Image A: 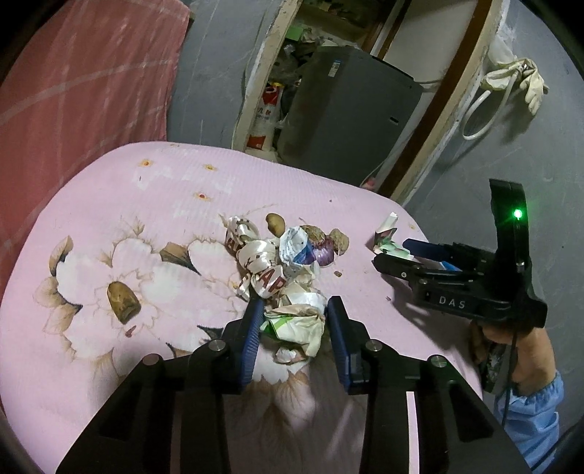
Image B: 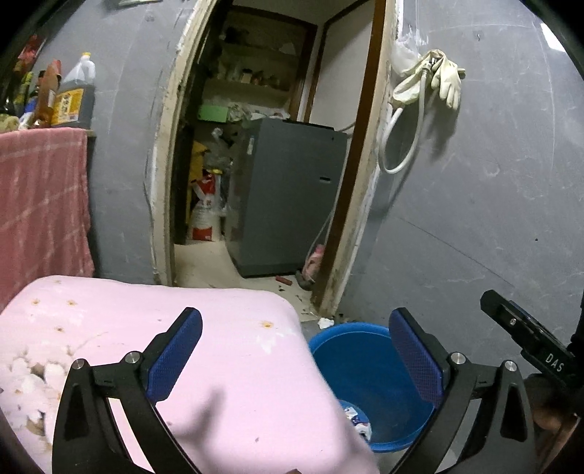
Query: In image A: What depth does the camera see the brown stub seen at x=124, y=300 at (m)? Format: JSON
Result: {"result_m": 0.089}
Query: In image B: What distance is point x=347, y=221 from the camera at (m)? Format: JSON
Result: {"result_m": 0.880}
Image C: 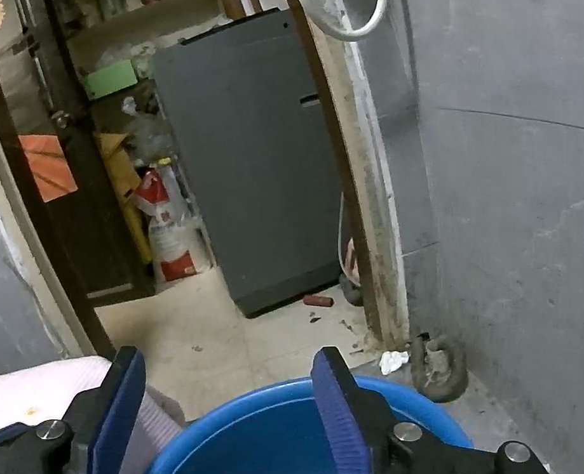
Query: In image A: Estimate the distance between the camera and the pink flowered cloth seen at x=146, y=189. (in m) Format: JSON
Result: {"result_m": 0.155}
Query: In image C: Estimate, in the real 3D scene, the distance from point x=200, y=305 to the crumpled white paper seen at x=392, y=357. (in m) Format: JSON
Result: {"result_m": 0.770}
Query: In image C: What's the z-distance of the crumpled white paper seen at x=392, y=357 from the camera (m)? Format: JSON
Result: {"result_m": 0.882}
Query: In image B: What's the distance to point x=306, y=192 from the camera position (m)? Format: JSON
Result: {"result_m": 1.133}
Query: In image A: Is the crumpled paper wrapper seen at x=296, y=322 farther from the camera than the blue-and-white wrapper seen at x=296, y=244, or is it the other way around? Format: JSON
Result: {"result": "blue-and-white wrapper"}
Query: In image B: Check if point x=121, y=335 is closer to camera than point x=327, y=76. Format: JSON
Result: {"result": true}
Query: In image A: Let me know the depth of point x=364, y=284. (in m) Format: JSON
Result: {"result_m": 0.172}
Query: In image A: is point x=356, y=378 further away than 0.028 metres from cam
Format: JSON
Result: {"result": true}
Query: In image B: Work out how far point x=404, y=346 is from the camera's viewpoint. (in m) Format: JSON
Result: {"result_m": 0.088}
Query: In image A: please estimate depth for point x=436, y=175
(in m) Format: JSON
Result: {"result_m": 0.803}
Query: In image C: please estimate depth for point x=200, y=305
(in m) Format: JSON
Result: {"result_m": 1.391}
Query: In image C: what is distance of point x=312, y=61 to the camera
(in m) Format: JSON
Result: {"result_m": 0.766}
